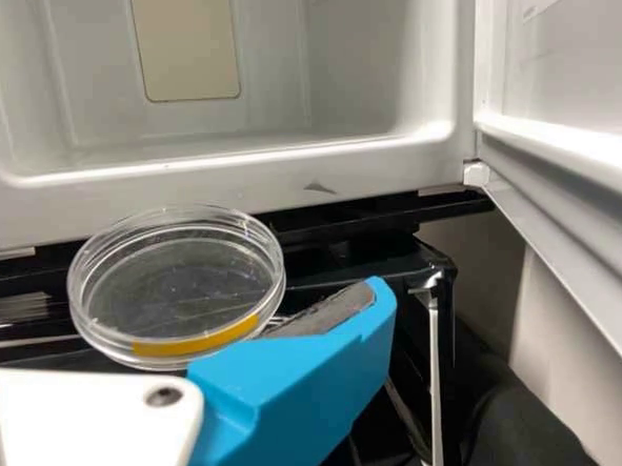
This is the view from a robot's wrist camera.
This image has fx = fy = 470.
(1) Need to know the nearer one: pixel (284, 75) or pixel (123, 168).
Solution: Pixel (123, 168).
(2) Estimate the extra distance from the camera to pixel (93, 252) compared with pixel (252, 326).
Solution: 39 millimetres.
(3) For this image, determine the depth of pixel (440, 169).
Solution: 323 millimetres.
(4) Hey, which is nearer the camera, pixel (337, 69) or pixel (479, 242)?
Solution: Pixel (479, 242).
